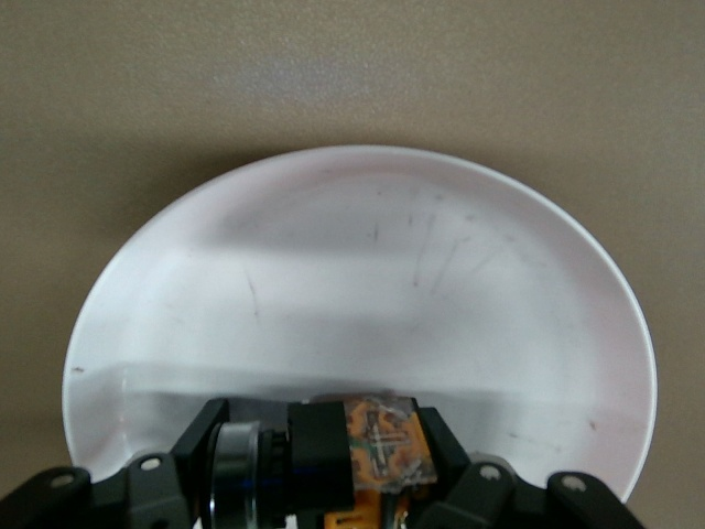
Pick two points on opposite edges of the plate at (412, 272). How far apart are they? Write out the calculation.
True span ≈ 16.2 cm
Edges: (83, 306), (646, 328)
Span in the image = sqrt((646 - 83)^2 + (328 - 306)^2) = 563 px
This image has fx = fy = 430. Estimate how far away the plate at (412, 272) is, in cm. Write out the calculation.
Depth = focal length * true span / span in the image = 430 * 16.2 / 563 = 12.4 cm
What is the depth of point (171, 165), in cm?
12.7
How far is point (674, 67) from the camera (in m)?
0.120
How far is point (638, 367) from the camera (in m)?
0.131
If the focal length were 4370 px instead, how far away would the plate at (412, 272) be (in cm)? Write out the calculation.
Depth = focal length * true span / span in the image = 4370 * 16.2 / 563 = 125.7 cm
